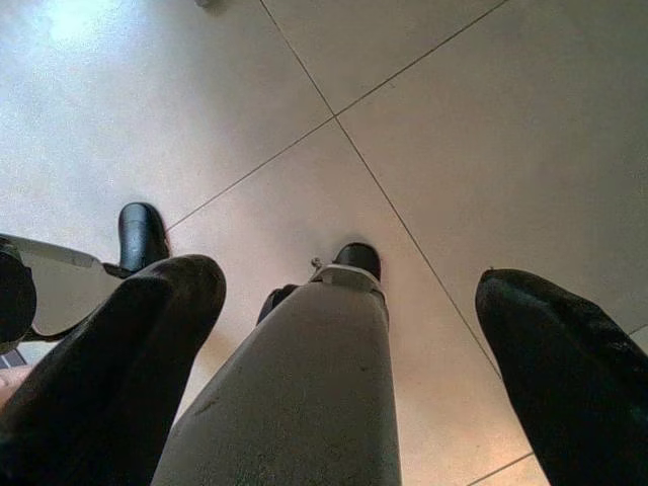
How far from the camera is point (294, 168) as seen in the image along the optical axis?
1.947 ft

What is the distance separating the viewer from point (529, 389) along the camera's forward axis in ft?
0.26

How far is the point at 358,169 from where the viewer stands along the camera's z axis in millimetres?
584

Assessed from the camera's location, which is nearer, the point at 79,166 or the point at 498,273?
the point at 498,273

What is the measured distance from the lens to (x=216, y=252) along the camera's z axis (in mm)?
620

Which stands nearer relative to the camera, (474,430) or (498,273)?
(498,273)

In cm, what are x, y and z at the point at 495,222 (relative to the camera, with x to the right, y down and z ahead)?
(23.9, -2.3, 57.1)

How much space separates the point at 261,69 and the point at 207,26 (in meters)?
0.10

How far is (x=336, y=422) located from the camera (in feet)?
0.37

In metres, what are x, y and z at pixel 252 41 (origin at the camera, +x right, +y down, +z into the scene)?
(-0.102, -0.280, 0.579)

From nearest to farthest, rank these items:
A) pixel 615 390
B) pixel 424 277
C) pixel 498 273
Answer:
1. pixel 615 390
2. pixel 498 273
3. pixel 424 277

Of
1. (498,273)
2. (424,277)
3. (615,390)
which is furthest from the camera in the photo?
(424,277)

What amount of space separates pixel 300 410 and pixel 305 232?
0.49m

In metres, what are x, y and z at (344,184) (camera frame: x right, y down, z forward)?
(0.029, -0.077, 0.589)

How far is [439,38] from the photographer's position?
55.3 cm

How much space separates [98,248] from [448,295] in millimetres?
538

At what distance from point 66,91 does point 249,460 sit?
2.284 ft

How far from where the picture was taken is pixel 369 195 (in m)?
0.59

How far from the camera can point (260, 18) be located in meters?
0.57

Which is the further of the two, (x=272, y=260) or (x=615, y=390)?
(x=272, y=260)

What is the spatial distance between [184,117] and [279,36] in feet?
0.59

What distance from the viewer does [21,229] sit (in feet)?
2.14
